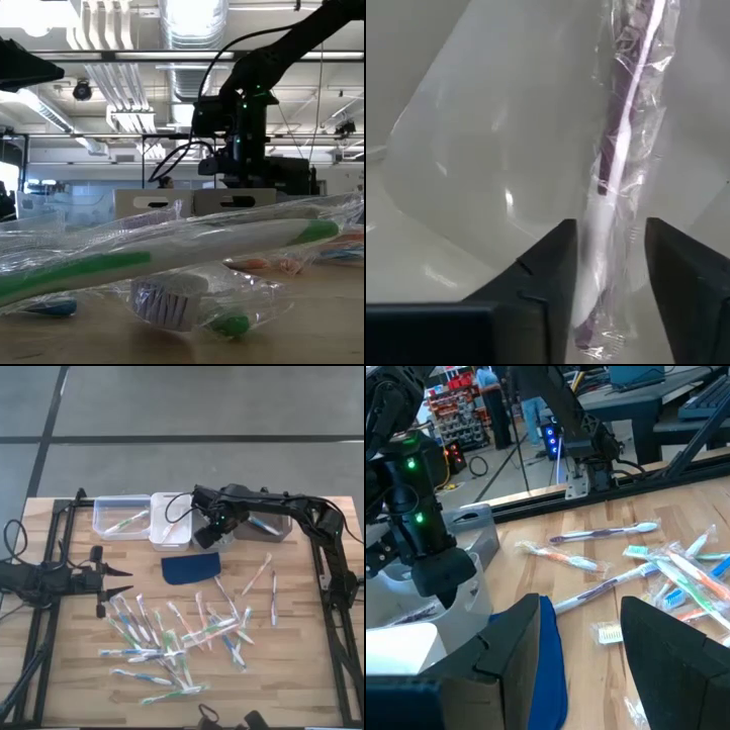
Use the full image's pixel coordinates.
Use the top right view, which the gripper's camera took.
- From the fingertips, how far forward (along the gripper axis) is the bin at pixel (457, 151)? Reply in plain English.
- The along-axis distance from the fingertips to the bin at pixel (457, 151) works out to 0.031 m.
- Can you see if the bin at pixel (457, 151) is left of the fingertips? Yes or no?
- Yes.
